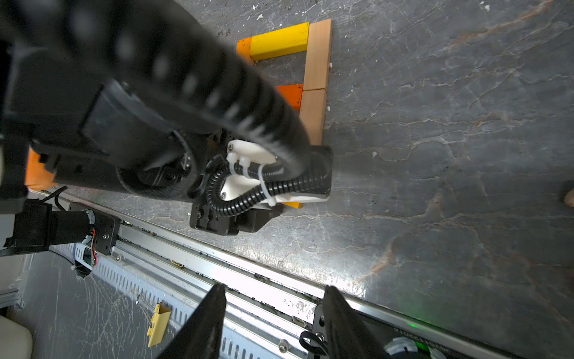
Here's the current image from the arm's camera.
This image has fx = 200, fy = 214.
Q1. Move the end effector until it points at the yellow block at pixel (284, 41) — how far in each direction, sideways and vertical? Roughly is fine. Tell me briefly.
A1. Translate 1 centimeter right and 12 centimeters up.

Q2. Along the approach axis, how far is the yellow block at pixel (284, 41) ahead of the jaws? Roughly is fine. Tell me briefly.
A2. Looks like 27 centimeters.

